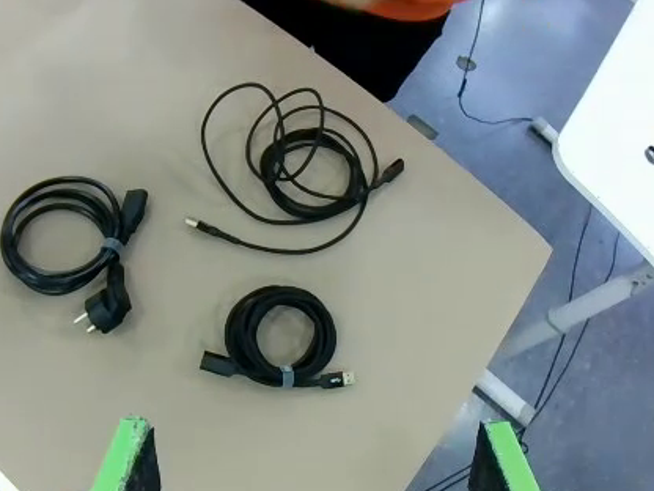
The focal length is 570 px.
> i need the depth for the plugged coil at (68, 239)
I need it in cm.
53.5cm
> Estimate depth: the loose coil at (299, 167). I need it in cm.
64.0cm
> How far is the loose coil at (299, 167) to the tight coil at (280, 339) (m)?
0.200m
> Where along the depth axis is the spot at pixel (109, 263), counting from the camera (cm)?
52.2cm
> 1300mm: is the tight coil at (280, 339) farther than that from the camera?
no
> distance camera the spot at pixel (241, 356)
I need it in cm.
51.8cm
